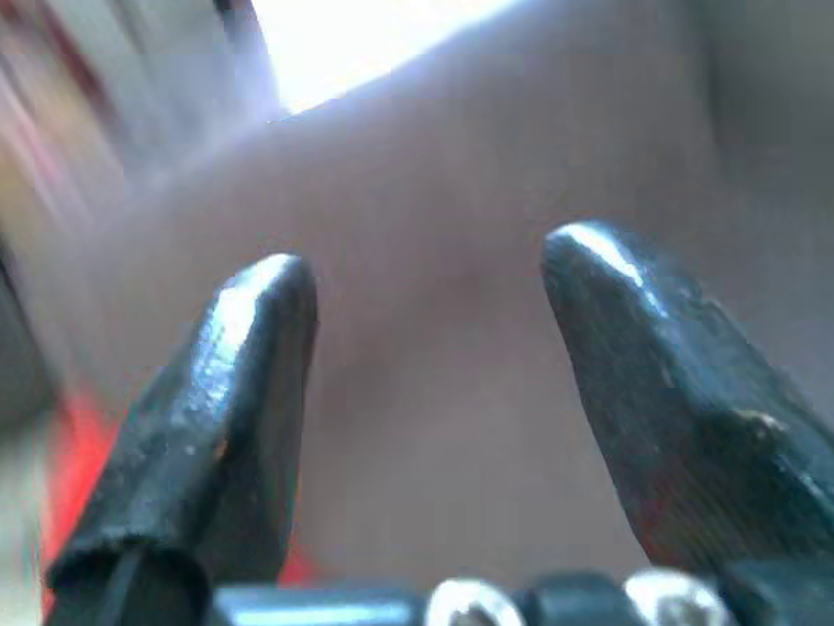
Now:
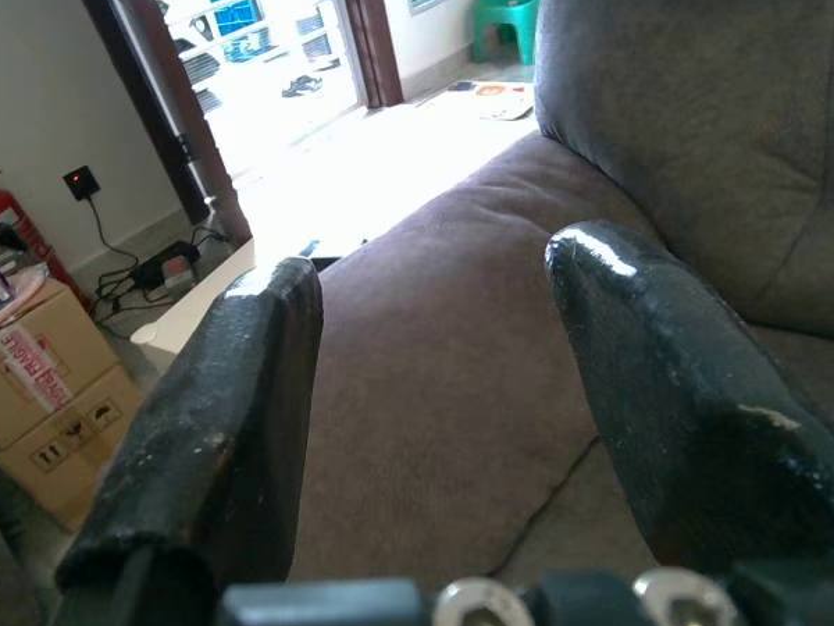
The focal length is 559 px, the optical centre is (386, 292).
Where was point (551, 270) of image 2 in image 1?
on the gripper
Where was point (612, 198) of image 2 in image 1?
out of view
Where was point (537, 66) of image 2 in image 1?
out of view
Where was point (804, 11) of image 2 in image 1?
out of view
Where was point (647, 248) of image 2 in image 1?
on the gripper
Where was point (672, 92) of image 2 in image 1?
out of view
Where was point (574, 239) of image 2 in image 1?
on the gripper
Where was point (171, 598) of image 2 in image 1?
on the gripper
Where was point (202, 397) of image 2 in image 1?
on the gripper
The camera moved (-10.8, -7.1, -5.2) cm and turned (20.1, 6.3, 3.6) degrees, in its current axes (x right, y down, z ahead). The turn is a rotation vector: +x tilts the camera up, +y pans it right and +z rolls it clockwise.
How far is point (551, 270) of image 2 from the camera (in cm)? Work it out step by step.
Match in image 1: it moves with the camera, so can't triangulate
Estimated depth ≈ 10.2 cm
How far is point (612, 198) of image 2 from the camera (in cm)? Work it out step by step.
Match in image 1: out of view, so can't triangulate
Estimated depth ≈ 57.9 cm
